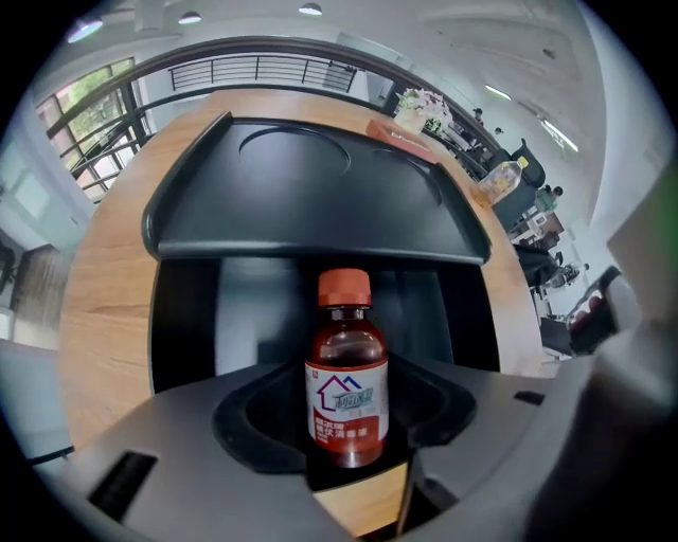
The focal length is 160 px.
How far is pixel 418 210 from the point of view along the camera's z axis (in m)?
0.116

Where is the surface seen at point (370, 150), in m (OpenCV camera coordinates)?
(0.027, -0.118, 0.130)

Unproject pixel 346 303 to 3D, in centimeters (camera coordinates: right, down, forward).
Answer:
(0.2, 1.5, 7.7)

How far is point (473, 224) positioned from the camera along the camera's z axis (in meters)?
0.127

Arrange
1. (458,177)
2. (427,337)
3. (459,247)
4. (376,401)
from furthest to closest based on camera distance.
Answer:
(458,177) → (427,337) → (459,247) → (376,401)

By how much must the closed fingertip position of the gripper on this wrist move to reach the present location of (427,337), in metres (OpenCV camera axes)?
(0.081, 0.013, 0.039)

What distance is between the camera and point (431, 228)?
112 mm

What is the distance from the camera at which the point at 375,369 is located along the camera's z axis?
0.073 metres

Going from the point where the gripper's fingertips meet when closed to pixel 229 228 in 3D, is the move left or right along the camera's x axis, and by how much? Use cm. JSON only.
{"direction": "left", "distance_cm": 6.2}

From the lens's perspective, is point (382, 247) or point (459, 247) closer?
point (382, 247)

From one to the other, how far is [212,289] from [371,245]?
11.8 centimetres

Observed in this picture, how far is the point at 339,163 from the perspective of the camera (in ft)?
0.355

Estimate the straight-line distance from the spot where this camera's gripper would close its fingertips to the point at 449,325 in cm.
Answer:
12.5

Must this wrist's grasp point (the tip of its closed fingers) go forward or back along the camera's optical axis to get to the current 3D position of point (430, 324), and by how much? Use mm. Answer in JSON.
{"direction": "forward", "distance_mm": 45}

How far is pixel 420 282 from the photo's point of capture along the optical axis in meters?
0.169

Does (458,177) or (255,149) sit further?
(458,177)

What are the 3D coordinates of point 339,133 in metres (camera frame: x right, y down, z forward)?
(-0.003, -0.133, 0.123)

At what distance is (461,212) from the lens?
13.5 centimetres

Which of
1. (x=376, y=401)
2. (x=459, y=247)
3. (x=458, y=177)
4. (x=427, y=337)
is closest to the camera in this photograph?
(x=376, y=401)

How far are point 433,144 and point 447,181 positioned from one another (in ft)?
2.156

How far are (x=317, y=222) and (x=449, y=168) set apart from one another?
631 millimetres

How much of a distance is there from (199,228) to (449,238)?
167 mm

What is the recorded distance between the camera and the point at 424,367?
70 mm

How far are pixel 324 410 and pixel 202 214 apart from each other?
0.120 metres

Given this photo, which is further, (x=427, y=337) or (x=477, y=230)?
(x=427, y=337)

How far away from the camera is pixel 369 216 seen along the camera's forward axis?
95 mm

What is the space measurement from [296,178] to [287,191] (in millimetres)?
14
